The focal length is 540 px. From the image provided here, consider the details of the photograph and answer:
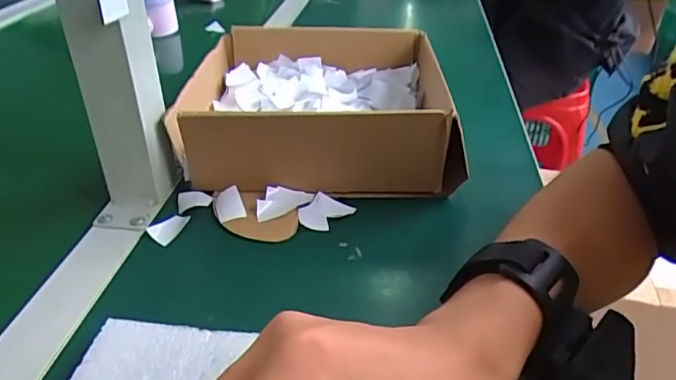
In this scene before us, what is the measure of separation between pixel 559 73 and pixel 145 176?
1.150 metres

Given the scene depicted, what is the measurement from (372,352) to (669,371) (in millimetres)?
1007

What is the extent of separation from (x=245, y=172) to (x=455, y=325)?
233mm

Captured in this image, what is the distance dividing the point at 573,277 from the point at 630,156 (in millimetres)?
95

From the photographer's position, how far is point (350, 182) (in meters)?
0.421

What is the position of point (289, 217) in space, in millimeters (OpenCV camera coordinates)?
(-36, 20, 398)

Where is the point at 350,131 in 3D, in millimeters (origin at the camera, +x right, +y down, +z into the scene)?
(9, -42, 393)

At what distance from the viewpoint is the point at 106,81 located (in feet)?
1.189

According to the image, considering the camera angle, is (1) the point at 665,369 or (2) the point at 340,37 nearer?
(2) the point at 340,37

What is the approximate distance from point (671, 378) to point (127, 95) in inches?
40.84

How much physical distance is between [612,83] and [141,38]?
1305 millimetres

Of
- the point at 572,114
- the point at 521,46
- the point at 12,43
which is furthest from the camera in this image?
the point at 572,114

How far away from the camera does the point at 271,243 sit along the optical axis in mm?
383

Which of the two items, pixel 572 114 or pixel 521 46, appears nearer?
pixel 521 46

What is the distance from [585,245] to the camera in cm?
29.0

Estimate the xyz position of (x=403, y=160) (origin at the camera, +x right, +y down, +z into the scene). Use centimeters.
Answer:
(5.0, -2.2, 41.1)

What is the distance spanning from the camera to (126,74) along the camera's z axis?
36.0cm

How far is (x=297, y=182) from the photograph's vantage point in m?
0.422

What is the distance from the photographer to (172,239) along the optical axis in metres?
0.382

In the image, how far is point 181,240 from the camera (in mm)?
384

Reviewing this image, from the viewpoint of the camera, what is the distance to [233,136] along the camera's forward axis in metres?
0.393

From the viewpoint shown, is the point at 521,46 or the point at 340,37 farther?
the point at 521,46

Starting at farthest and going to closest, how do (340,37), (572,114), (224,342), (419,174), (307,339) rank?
(572,114) → (340,37) → (419,174) → (224,342) → (307,339)
